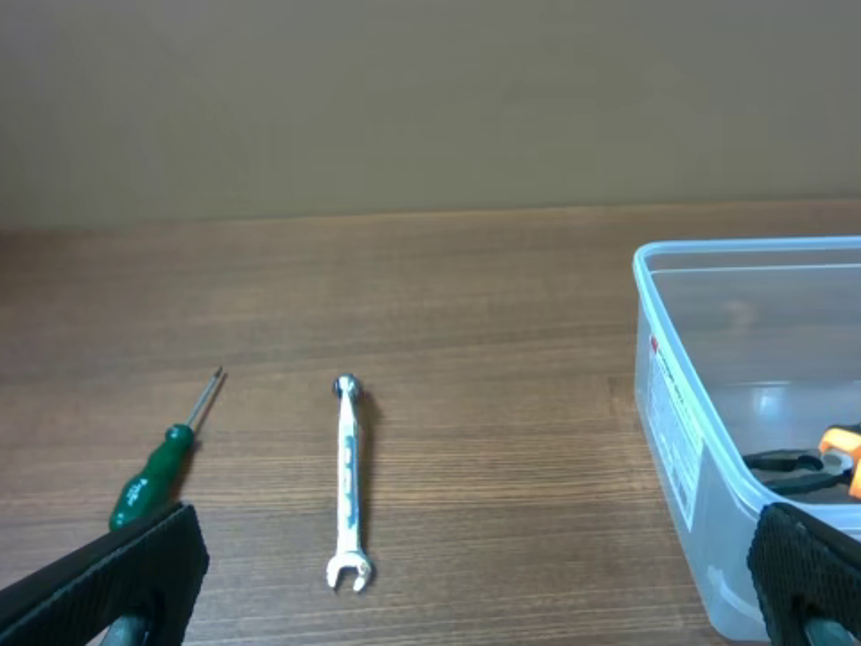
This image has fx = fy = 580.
<question>Which side of the wrench at (350, 557) would I tap, left or right as seen in the image, to move it closer to the green-handled screwdriver at (147, 490)?
A. left
B. right</question>
<answer>B</answer>
<question>If this photo were mirrored by mistake, on which side of the green-handled screwdriver at (147, 490) would the wrench at (350, 557) appear, left or right?
A. left
B. right</question>
<answer>A</answer>
